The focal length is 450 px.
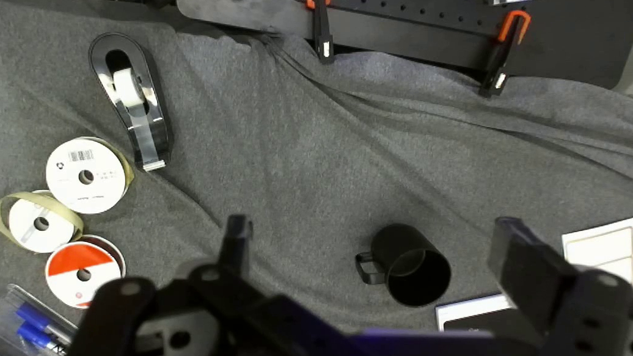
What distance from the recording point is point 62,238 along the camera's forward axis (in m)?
0.590

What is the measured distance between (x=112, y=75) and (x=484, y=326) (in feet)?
2.082

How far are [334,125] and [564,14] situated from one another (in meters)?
0.325

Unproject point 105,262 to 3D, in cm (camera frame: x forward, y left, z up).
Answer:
(60.2, 29.1, -11.7)

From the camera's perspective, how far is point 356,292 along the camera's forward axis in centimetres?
68.1

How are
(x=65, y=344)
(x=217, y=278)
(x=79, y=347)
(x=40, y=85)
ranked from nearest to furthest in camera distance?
(x=79, y=347)
(x=217, y=278)
(x=40, y=85)
(x=65, y=344)

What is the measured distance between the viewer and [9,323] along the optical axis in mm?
620

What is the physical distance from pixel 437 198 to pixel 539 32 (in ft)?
0.824

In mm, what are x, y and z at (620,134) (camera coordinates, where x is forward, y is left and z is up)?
(628, -409, 59)

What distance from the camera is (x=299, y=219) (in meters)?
0.640

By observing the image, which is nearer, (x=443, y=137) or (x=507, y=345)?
(x=507, y=345)

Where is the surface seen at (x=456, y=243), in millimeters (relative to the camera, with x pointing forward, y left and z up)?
(670, -205, -98)

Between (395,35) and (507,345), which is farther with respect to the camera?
(395,35)

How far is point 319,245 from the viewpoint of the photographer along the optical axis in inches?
25.75

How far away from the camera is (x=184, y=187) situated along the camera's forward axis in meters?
0.609

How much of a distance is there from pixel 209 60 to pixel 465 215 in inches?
16.45

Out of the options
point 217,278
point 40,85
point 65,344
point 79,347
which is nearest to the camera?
point 79,347

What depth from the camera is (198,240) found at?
632 millimetres

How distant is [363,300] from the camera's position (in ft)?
2.250

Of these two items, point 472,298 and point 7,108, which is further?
point 472,298

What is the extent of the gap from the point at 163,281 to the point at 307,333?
61.2cm

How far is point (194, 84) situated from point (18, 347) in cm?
46.0

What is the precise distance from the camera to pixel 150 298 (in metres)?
0.103
